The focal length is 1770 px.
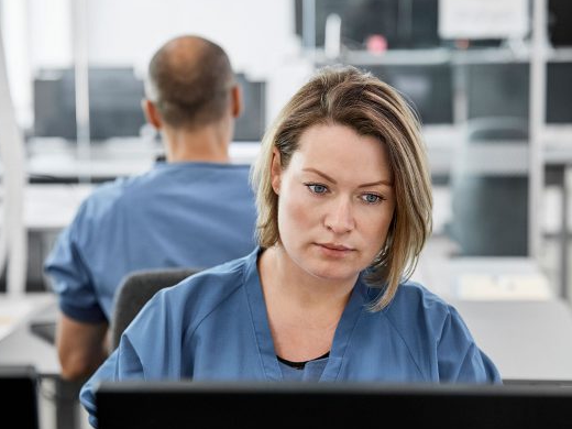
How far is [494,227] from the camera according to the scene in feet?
21.0

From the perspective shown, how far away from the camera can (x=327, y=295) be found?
2260mm

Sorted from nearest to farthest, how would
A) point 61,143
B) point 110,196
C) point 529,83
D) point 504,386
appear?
1. point 504,386
2. point 110,196
3. point 529,83
4. point 61,143

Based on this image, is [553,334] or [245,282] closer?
[245,282]

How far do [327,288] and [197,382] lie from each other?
4.13 feet

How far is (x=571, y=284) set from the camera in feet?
31.6

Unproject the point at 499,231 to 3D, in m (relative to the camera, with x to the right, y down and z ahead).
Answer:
(0.77, 0.06, 6.33)

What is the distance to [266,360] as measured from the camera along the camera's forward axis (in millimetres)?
2149

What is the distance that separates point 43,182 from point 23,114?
13.5ft

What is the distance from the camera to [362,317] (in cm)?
221

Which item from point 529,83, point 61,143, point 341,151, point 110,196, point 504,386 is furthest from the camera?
point 61,143

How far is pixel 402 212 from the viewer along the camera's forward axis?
2.13 m

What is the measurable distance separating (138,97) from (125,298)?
530cm

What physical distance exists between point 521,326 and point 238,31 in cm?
975

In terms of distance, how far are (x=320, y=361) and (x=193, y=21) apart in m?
11.1

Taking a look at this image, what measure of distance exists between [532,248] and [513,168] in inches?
10.9

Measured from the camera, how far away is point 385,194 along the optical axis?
2081mm

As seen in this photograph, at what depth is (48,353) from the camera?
3610mm

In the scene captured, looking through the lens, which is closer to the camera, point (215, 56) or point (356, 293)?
point (356, 293)

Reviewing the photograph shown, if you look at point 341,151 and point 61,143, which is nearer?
point 341,151

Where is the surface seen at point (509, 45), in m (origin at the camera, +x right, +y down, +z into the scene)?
(0.99, -0.75, 7.81)

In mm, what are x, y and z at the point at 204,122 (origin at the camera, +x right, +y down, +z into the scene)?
(-167, -187, 3599)

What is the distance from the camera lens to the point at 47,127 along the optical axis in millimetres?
8374
